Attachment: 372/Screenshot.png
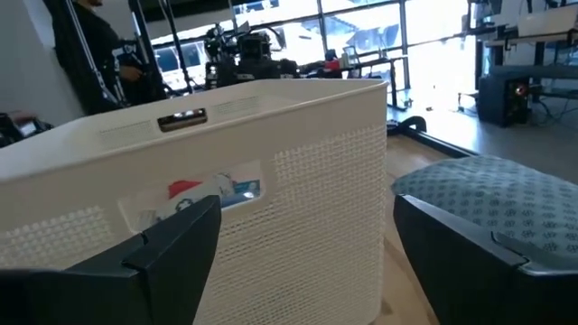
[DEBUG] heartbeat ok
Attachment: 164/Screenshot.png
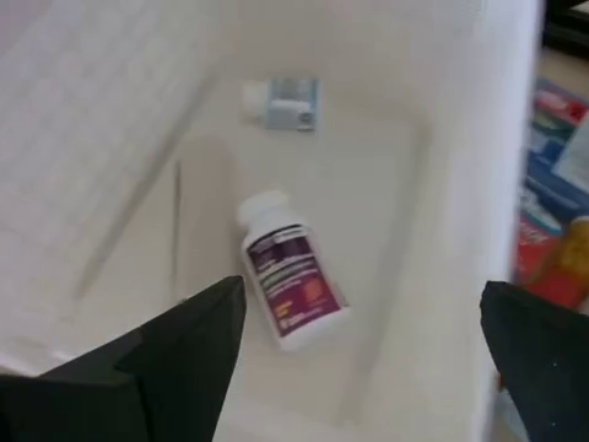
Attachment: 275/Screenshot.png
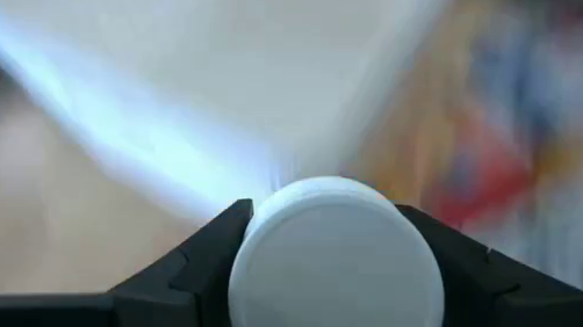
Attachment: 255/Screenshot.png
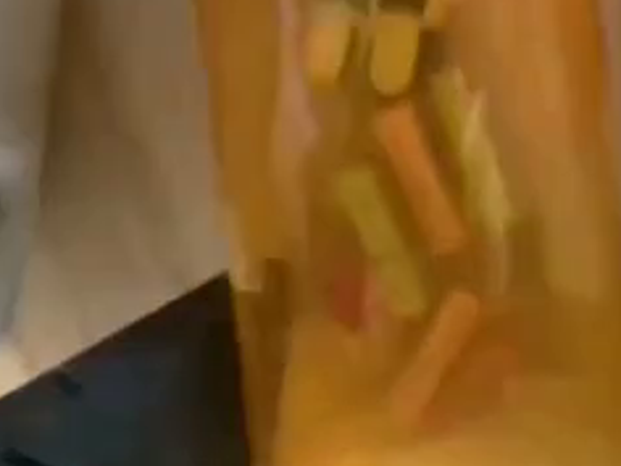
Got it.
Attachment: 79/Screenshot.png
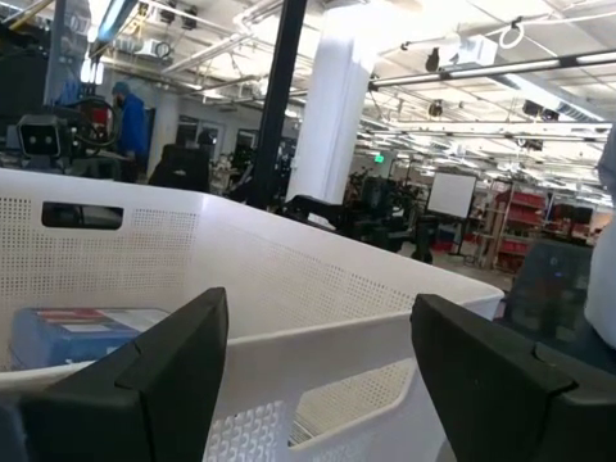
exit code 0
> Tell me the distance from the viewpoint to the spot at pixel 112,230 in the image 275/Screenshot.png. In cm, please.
39.3
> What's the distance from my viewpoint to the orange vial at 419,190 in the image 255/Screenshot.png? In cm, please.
7.5
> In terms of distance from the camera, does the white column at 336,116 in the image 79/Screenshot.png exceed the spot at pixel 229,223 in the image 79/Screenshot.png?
yep
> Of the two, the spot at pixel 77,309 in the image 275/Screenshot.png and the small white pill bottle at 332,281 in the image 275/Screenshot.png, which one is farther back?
small white pill bottle at 332,281 in the image 275/Screenshot.png
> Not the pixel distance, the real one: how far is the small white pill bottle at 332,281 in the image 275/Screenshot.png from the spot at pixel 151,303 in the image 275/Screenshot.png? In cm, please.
3.1
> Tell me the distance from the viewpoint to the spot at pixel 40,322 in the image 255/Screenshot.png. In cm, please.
11.8
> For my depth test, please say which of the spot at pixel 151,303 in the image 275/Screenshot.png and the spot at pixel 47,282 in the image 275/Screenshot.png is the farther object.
spot at pixel 47,282 in the image 275/Screenshot.png
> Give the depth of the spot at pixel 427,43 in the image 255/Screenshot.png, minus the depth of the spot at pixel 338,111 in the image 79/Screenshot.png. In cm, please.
-374.2
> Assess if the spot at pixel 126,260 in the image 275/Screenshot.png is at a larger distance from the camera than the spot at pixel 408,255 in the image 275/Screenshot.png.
yep
